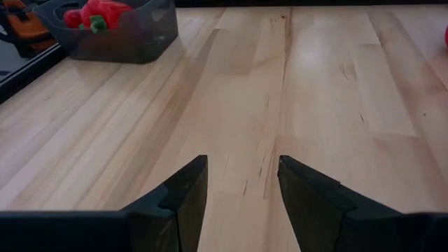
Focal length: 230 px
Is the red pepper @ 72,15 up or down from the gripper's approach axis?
up

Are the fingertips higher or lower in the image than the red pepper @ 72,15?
lower

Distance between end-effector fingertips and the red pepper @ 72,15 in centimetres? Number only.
42.4

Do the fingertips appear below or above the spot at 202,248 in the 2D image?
above

